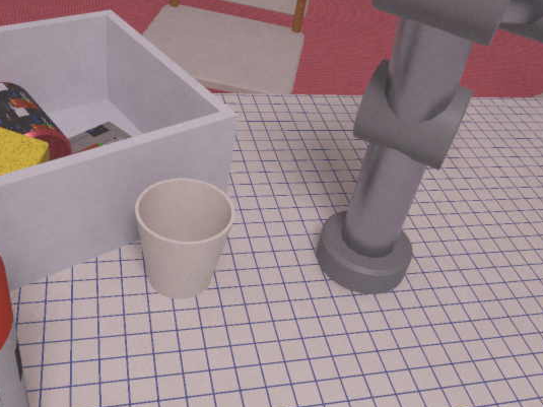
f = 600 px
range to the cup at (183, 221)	0.586m
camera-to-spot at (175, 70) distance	0.645m
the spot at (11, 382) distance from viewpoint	0.352m
